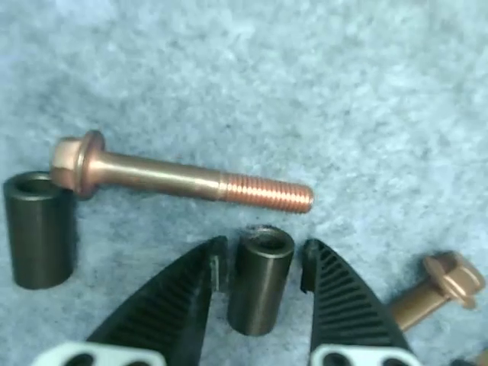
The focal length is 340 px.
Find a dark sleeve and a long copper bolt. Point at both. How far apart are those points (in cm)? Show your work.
Dark sleeve: pixel (259, 283), depth ≈ 10.7 cm
Long copper bolt: pixel (179, 179), depth ≈ 10.1 cm
Gap across the image ≈ 4.0 cm
Depth gap = 10.7 − 10.1 = 0.6 cm
Straight-line distance = √(gap across the image² + depth gap²) = √(4.0² + 0.6²) = 4.0 cm
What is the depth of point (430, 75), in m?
0.10
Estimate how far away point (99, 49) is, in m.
0.10
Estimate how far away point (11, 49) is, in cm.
9.5
